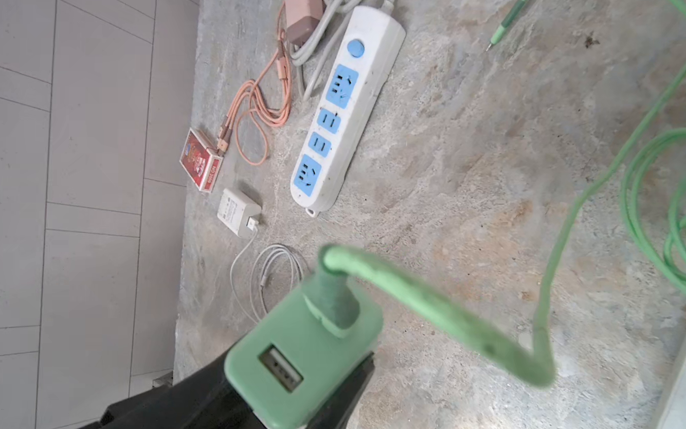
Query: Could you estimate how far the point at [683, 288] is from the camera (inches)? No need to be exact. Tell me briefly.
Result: From where the picture was taken, the point at [683, 288] is about 6 in away.
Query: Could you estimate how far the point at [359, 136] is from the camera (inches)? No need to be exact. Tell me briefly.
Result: From where the picture was taken, the point at [359, 136] is about 15 in away.
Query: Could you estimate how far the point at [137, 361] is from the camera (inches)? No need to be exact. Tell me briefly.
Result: From where the picture was taken, the point at [137, 361] is about 27 in away.
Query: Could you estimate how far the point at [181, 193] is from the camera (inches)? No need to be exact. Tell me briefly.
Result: From where the picture was taken, the point at [181, 193] is about 29 in away.
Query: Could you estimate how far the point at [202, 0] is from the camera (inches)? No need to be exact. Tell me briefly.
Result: From where the picture was taken, the point at [202, 0] is about 27 in away.
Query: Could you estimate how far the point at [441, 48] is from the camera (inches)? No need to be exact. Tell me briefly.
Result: From where the picture was taken, the point at [441, 48] is about 13 in away.
